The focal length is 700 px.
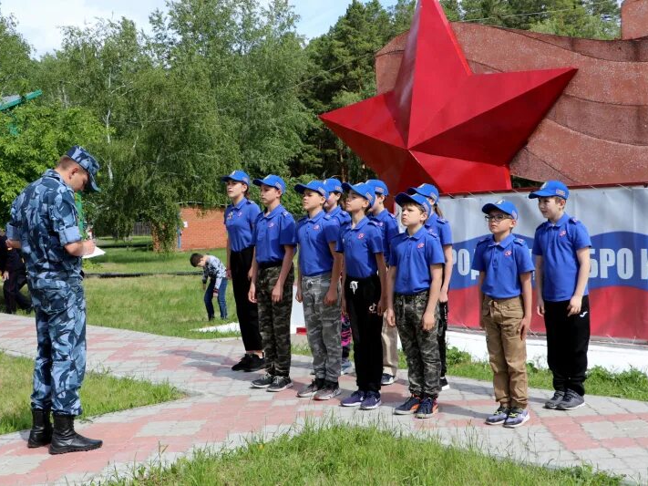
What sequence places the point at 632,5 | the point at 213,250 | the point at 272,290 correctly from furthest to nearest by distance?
the point at 213,250
the point at 632,5
the point at 272,290

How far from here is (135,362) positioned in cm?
794

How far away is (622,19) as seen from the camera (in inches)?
340

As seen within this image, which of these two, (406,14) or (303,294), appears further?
(406,14)

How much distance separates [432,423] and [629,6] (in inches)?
240

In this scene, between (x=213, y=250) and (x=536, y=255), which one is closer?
(x=536, y=255)

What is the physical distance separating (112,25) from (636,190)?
31.0m

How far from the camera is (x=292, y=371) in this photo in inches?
291

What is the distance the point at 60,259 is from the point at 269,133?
3428cm

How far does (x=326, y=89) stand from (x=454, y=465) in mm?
43765

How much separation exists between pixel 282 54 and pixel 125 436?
35.4 m

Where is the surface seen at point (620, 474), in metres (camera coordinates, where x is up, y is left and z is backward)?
(-1.31, -1.67, -3.94)

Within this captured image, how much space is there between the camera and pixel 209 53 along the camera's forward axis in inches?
1505

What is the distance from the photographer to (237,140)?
124ft

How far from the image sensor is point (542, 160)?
29.8 ft

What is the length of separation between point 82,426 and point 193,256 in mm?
6615

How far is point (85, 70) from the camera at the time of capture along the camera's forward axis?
31.6 m

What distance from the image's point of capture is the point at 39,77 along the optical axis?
37856 mm

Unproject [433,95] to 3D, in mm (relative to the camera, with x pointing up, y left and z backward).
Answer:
(2031, -1505, -9645)

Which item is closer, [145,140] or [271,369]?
[271,369]

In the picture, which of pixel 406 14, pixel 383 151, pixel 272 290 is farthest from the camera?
pixel 406 14

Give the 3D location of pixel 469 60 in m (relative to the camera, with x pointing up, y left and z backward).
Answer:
(2.53, -2.02, -9.71)

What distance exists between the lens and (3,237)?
13146 mm
